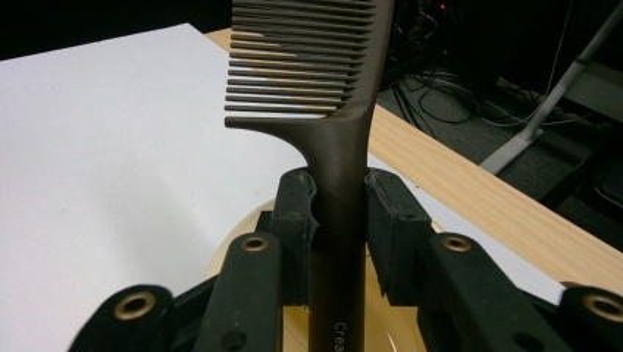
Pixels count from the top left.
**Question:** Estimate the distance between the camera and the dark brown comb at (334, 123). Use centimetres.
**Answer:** Roughly 8.4 centimetres

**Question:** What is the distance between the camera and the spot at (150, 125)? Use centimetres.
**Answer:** Roughly 29.8 centimetres

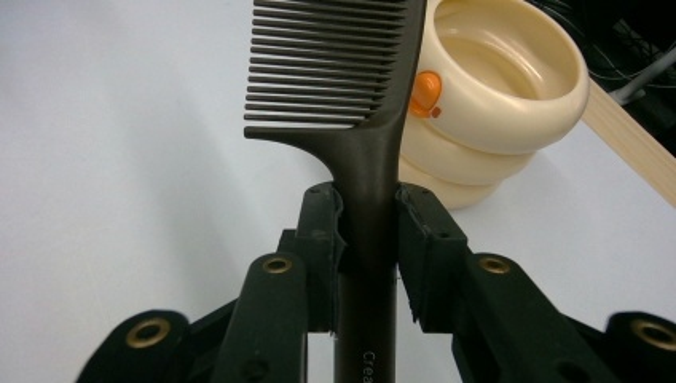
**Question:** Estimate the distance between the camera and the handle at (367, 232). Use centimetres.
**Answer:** Roughly 8.4 centimetres

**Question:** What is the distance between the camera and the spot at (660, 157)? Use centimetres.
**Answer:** Roughly 33.2 centimetres

